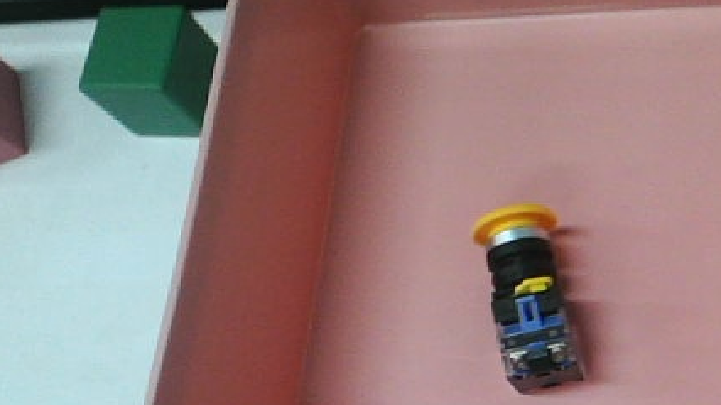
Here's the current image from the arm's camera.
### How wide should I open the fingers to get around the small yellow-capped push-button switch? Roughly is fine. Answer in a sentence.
I'd say 28 millimeters.

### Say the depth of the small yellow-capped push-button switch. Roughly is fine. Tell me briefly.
Somewhere near 317 millimeters.

